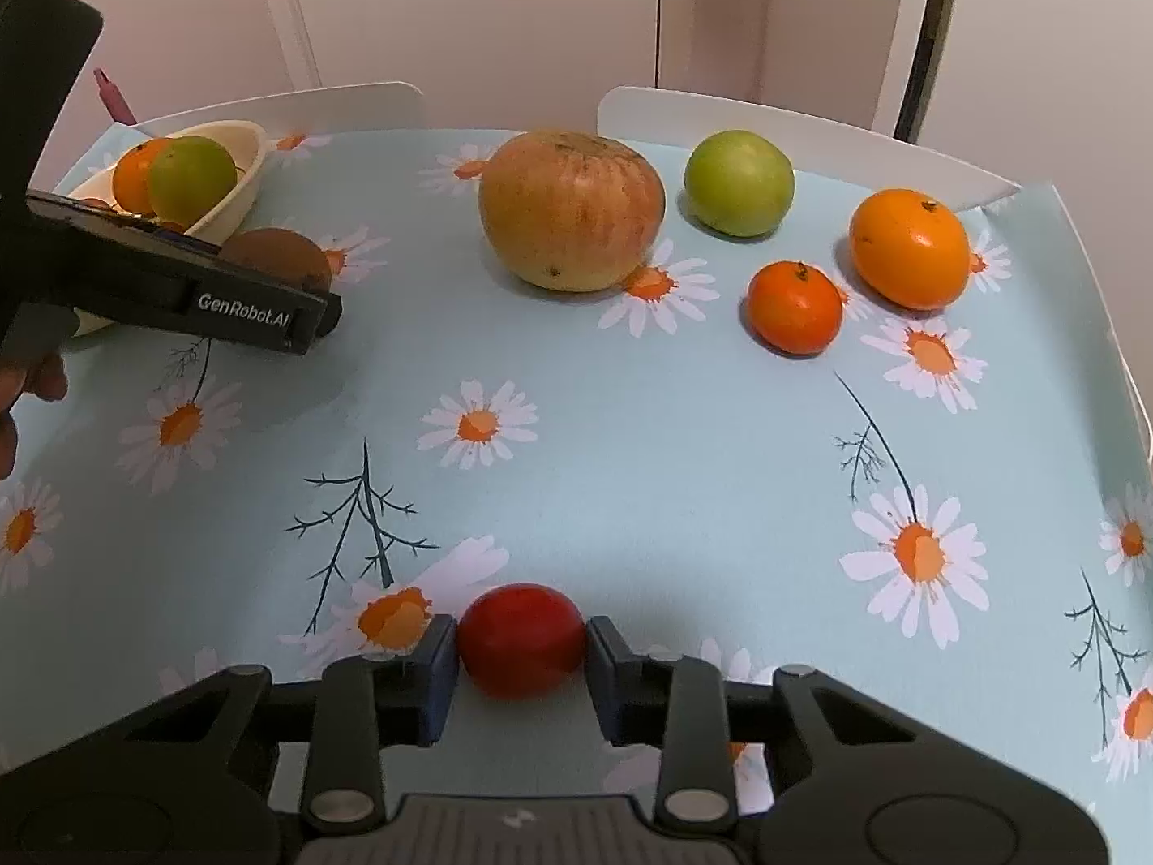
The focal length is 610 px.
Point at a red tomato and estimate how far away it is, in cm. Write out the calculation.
Position in the image: (521, 642)
Opposite edges: (520, 583), (520, 699)
Span in the image = 699 - 583 = 116 px
Actual span ≈ 2.6 cm
Distance = focal length × actual span / span in the image = 610 × 2.6 / 116 = 13.7 cm
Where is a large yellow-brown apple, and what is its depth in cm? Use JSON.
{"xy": [570, 220], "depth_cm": 19.6}
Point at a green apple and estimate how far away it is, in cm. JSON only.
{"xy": [738, 183], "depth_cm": 22.7}
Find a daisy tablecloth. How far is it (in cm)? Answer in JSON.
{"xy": [590, 443], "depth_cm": 20.3}
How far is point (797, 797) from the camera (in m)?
0.055
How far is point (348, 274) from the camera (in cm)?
26.1
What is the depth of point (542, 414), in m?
0.211
